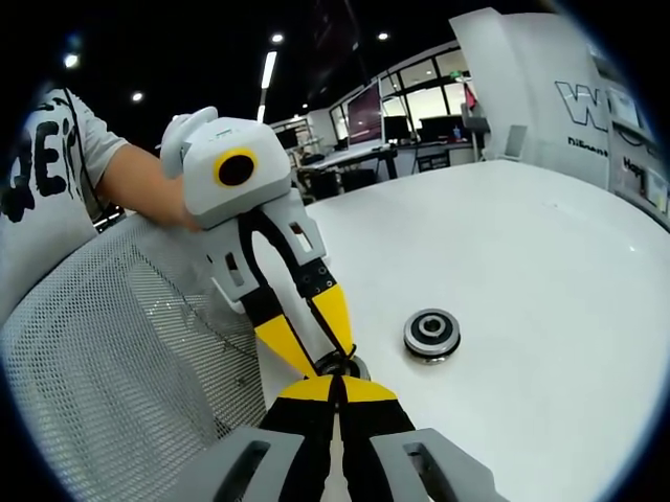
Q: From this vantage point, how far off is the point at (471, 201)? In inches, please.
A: Its depth is about 15.2 in.
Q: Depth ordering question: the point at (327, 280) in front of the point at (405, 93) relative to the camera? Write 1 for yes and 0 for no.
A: 1
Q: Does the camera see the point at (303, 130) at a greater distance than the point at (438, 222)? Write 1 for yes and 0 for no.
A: 1
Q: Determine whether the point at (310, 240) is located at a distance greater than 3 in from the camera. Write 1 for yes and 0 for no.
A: 1
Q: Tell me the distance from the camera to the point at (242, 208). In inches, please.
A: I'd say 5.8 in.
